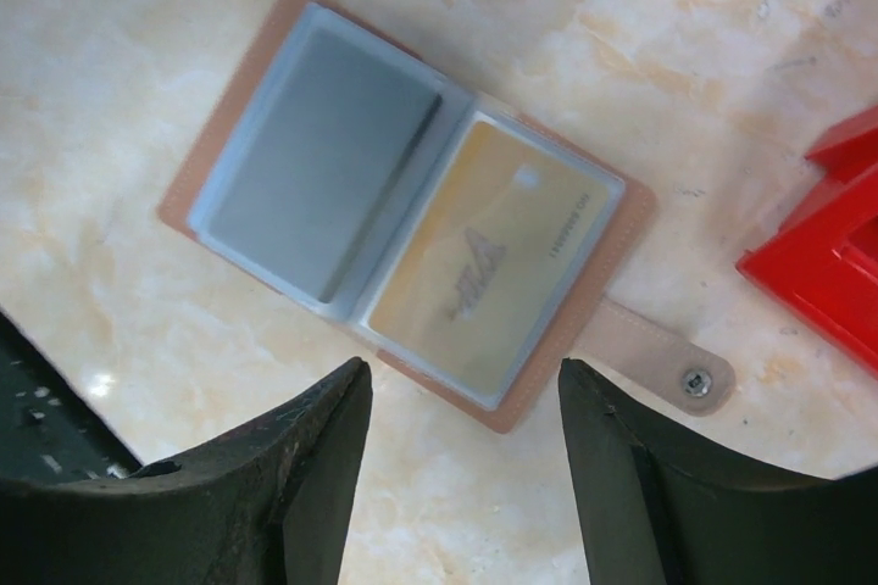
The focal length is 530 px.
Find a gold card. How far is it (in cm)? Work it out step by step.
Pixel: (517, 213)
Endpoints: (429, 374), (550, 151)
Apparent size = √((550 − 429)² + (374 − 151)²) = 254 px
True size ≈ 9.1 cm
Depth = focal length × true size / apparent size = 530 × 9.1 / 254 = 19.0 cm
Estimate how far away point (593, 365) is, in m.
0.196
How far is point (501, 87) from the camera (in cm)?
19.5
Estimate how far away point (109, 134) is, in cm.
20.8
